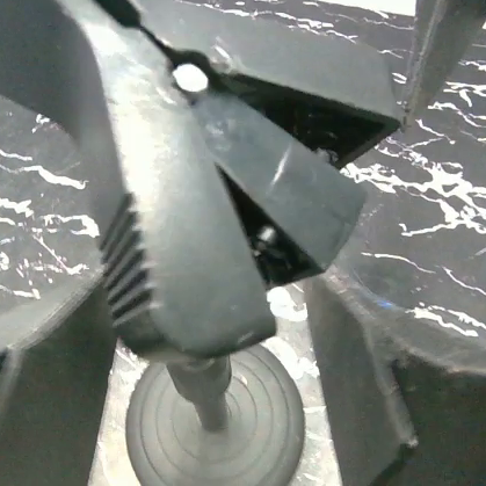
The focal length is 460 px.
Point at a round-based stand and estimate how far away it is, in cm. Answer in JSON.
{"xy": [258, 448], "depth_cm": 27.5}
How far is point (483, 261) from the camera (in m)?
0.344
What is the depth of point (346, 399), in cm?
10.5
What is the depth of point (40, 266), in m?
0.350
